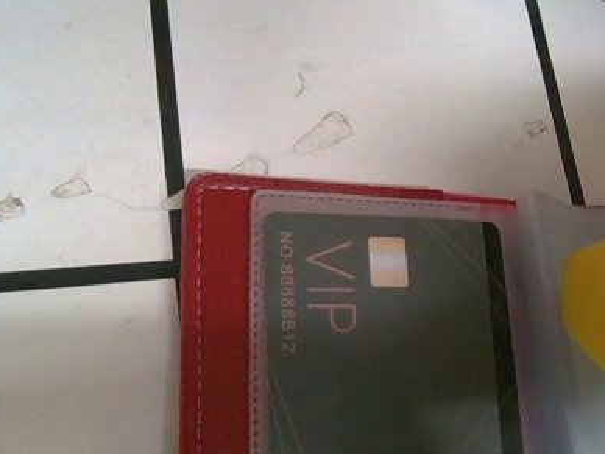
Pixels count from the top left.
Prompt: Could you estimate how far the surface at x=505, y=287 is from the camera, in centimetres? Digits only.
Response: 13.4

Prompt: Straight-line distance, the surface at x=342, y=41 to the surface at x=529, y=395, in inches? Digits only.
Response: 3.7

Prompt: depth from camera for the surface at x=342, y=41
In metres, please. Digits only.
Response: 0.156

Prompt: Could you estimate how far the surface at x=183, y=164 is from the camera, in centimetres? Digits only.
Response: 13.8

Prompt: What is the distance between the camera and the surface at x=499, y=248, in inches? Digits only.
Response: 5.4

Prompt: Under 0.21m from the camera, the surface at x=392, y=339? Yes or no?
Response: yes

